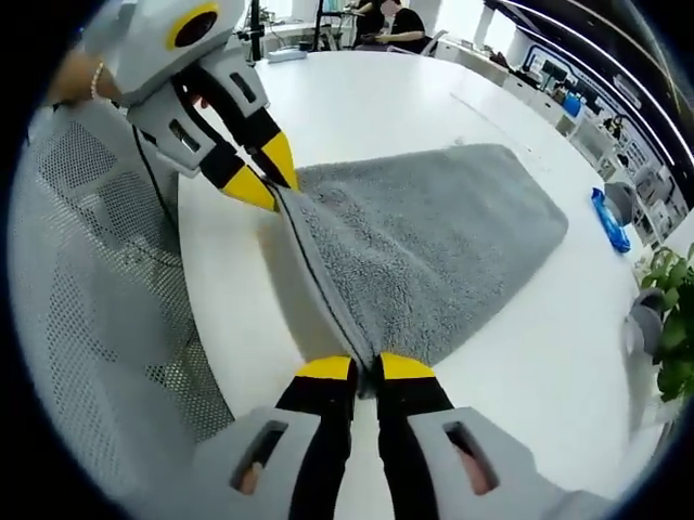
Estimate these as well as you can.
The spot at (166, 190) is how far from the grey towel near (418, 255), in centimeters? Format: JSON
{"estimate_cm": 27.6}

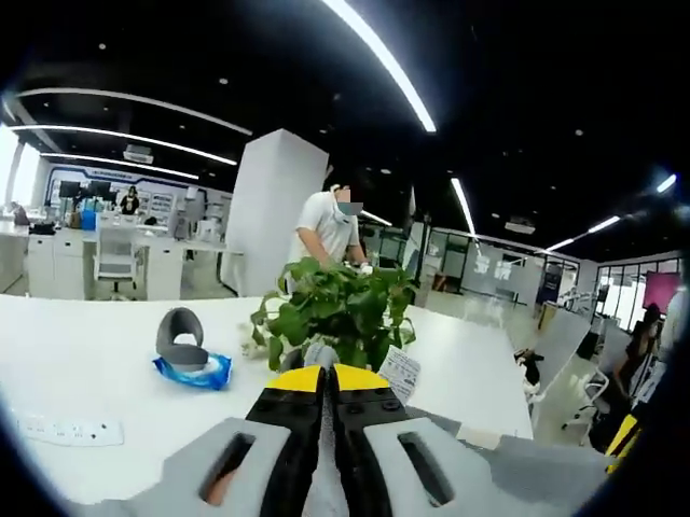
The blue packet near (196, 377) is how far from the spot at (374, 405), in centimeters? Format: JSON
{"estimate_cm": 43.8}

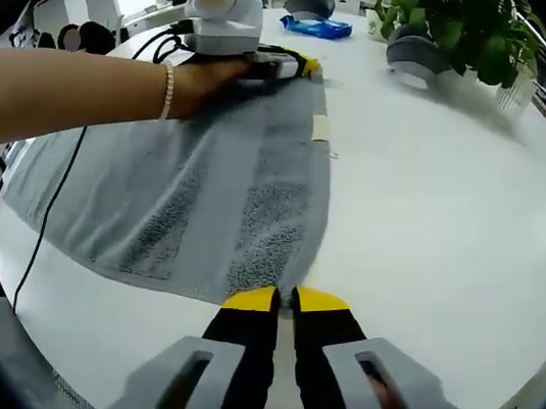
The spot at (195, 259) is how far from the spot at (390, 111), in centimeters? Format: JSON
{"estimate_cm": 25.3}

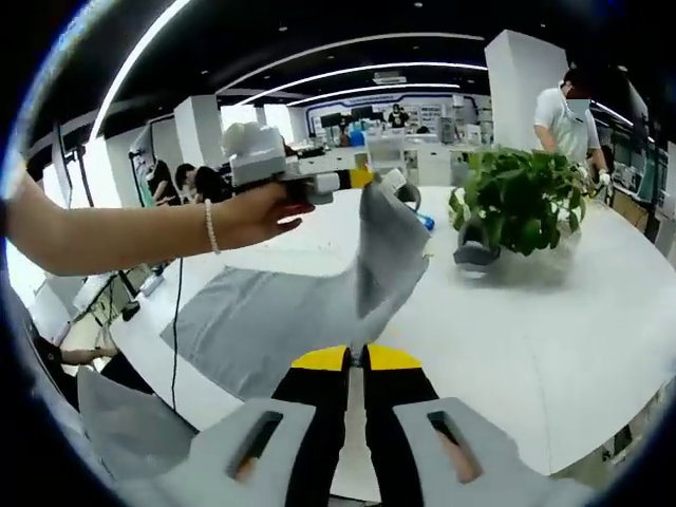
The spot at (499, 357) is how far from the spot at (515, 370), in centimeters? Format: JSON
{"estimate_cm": 4.2}

